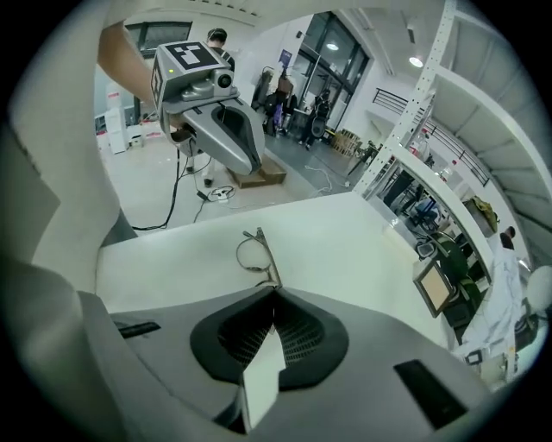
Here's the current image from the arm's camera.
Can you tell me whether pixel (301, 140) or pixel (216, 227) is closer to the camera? pixel (216, 227)
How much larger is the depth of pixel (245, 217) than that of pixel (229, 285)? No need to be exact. roughly 8 cm
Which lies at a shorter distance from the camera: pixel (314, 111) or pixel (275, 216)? pixel (275, 216)
